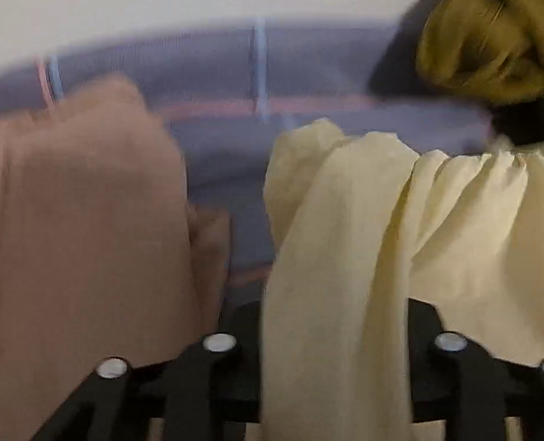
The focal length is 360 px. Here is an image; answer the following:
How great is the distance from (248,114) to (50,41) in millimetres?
169

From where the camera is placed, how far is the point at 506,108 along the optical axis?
0.837 ft

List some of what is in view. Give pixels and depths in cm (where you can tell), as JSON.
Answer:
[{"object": "purple sheet", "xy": [226, 87], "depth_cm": 25.8}, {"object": "pink garment", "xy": [9, 251]}]

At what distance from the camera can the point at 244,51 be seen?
0.246m

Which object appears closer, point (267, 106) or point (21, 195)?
point (21, 195)

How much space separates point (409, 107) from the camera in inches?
10.23

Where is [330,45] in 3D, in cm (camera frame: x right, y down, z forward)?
(4.2, -13.7, 25.7)

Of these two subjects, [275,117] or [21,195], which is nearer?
[21,195]

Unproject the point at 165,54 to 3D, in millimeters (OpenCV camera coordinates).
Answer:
(-82, -117, 236)

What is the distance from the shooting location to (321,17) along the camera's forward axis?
250 mm

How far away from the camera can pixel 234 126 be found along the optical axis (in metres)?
0.251

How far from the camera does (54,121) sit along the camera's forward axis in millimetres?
197

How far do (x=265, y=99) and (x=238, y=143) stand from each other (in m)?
0.047

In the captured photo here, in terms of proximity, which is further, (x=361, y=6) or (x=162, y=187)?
(x=361, y=6)

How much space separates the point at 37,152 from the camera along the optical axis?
17.0 centimetres

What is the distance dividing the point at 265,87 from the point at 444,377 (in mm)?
240

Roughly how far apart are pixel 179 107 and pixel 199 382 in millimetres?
227

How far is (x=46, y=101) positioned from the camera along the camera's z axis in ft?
0.747
